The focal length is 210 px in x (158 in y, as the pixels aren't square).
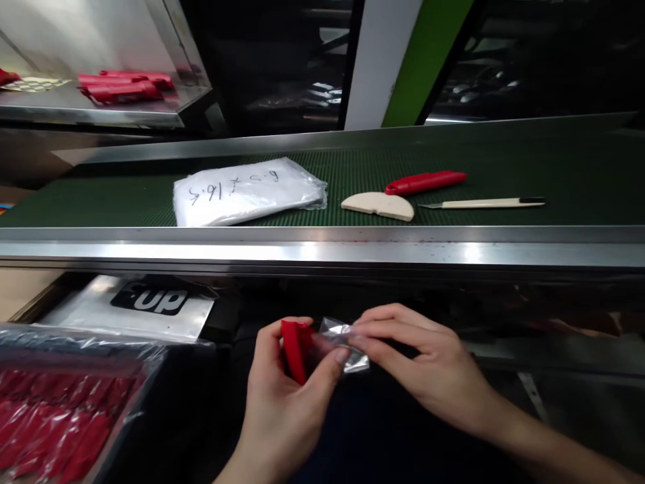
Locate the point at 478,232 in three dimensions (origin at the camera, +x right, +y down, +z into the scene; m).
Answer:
(0.186, -0.015, 0.259)

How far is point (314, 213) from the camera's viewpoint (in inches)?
12.82

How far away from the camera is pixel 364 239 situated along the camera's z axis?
0.274 metres

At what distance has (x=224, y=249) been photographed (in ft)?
0.921

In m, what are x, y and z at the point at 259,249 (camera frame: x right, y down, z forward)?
(-0.083, 0.013, 0.280)

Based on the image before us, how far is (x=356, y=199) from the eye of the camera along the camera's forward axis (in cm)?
31.8

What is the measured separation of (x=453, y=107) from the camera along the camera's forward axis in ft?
2.531

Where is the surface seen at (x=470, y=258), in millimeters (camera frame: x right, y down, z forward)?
(166, 25, 243)

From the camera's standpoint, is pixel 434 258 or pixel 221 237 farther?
pixel 221 237

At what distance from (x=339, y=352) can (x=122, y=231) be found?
0.341 meters

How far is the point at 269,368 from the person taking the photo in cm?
16.3

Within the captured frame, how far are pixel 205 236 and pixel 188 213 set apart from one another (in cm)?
7.0

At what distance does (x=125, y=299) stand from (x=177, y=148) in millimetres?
484

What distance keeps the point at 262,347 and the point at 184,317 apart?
0.420 meters

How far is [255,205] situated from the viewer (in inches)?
12.38

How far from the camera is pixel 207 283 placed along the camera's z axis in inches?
15.33

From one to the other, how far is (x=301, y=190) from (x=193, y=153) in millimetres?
345

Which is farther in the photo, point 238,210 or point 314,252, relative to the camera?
point 238,210

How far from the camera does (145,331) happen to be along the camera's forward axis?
0.440 meters

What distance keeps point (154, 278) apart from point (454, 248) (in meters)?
0.648
